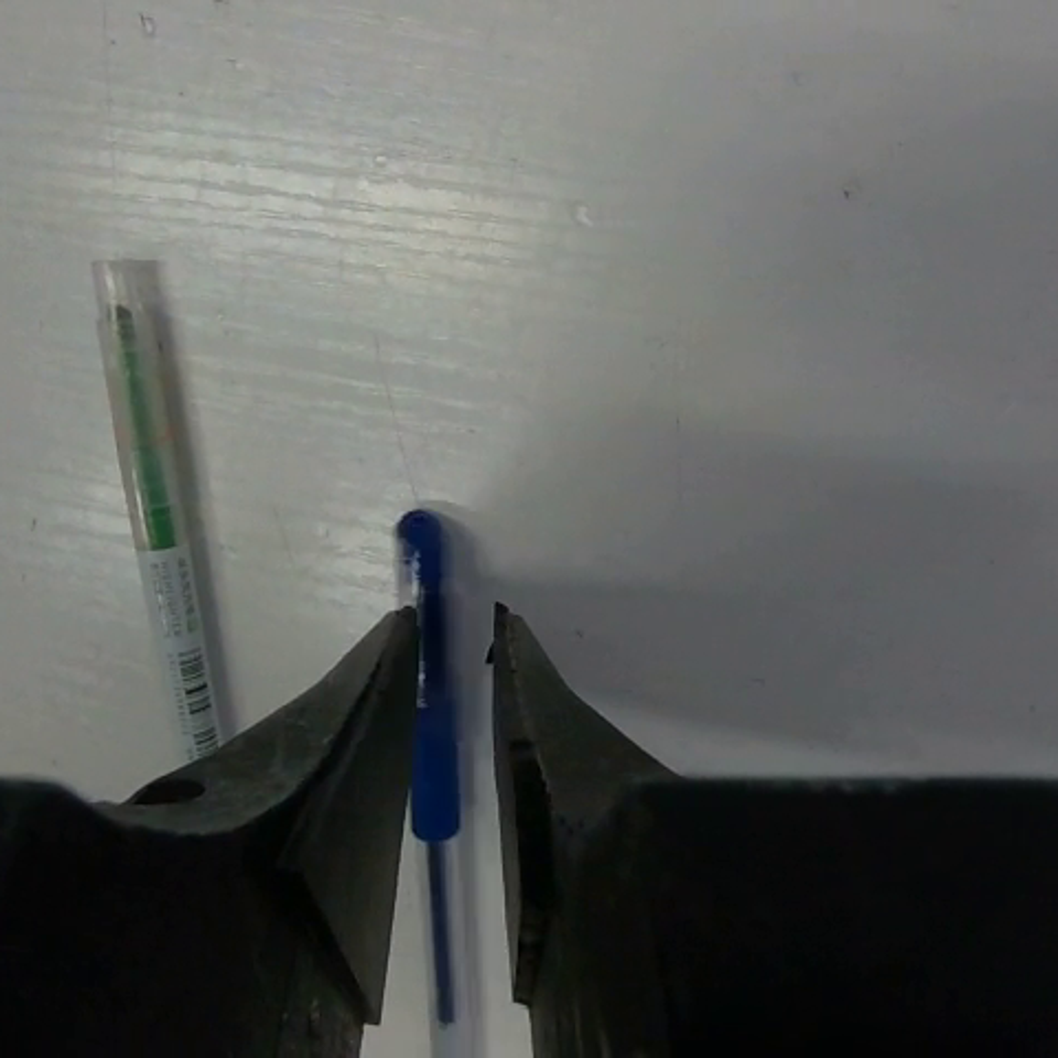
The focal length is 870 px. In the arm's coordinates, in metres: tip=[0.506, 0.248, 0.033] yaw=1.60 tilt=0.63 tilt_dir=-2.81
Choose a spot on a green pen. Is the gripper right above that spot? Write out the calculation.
Green pen: at (128, 287)
Going straight down, the gripper lands at: (470, 603)
Offset right in the image ≈ -0.062 m
Offset up in the image ≈ 0.058 m
Image right, in the arm's axes = (cos(yaw), sin(yaw)) = (cos(1.60), sin(1.60)) = (-0.029, 1.000)
Image up, in the arm's axes = (-sin(yaw), cos(yaw)) = (-1.000, -0.029)
Move = offset right × image right + offset up × image up = -0.062 × (-0.029, 1.000) + 0.058 × (-1.000, -0.029) = (-0.056, -0.064) m
Target = tip + move = (0.506, 0.248) + (-0.056, -0.064) = (0.450, 0.184) m
Distance to move = √((-0.056)² + (-0.064)²) = 0.085 m
Lined up (within 0.02 m)? 0.085 ≥ 0.02, so no
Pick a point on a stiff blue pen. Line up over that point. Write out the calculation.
Stiff blue pen: at (424, 549)
Going straight down, the gripper lands at: (470, 603)
Offset right in the image ≈ -0.008 m
Offset up in the image ≈ 0.011 m
Image right, in the arm's axes = (cos(yaw), sin(yaw)) = (cos(1.60), sin(1.60)) = (-0.029, 1.000)
Image up, in the arm's axes = (-sin(yaw), cos(yaw)) = (-1.000, -0.029)
Move = offset right × image right + offset up × image up = -0.008 × (-0.029, 1.000) + 0.011 × (-1.000, -0.029) = (-0.011, -0.008) m
Target = tip + move = (0.506, 0.248) + (-0.011, -0.008) = (0.495, 0.240) m
Distance to move = √((-0.011)² + (-0.008)²) = 0.014 m
Lined up already (within 0.02 m)? 0.014 < 0.02, so yes
